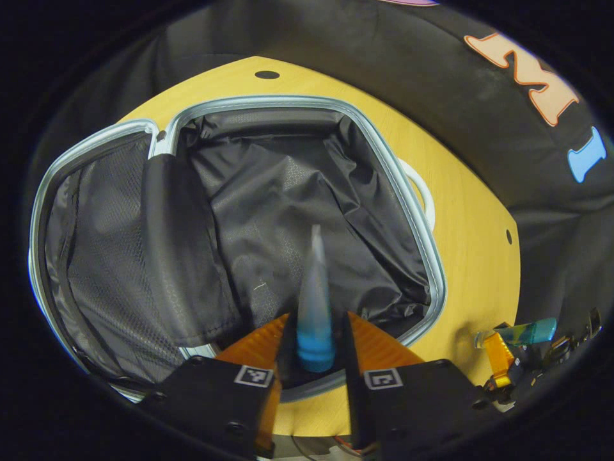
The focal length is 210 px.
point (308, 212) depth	221 mm.
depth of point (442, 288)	171 mm.
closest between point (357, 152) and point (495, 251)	Point (357, 152).
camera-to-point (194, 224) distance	144 mm.
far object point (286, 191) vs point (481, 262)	Point (481, 262).
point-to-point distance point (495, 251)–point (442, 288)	380 mm.
